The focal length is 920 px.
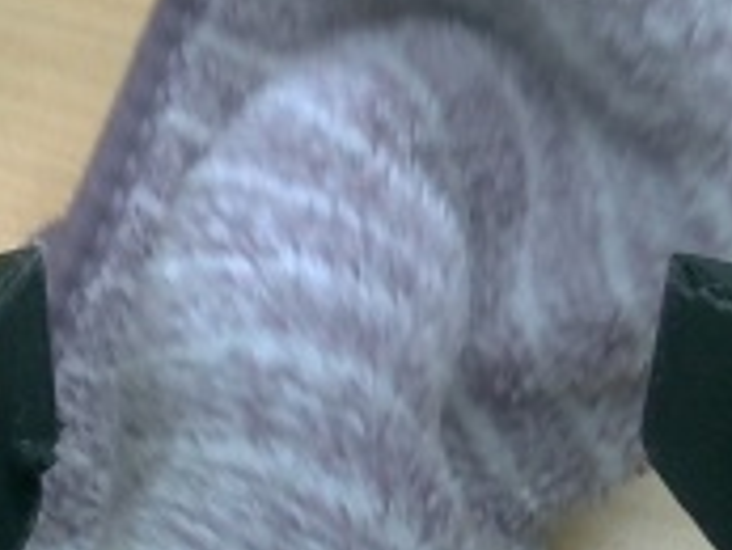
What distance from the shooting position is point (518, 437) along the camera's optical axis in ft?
0.384

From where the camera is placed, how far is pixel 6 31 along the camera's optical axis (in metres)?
0.219

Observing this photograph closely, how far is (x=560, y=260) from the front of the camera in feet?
0.348

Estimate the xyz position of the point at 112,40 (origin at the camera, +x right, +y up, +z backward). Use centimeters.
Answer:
(-6.2, 5.8, -22.1)

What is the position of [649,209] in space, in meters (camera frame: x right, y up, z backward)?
(0.031, 0.007, -0.106)

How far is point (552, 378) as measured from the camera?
0.365 ft

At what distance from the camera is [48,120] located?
0.202 metres

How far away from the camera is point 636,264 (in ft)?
0.352

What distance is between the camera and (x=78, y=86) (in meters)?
0.209

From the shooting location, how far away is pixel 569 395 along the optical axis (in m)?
0.114

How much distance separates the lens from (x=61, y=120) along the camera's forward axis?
0.202 meters
